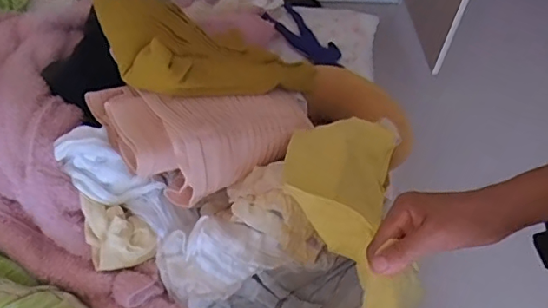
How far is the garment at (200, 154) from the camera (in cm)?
72.9
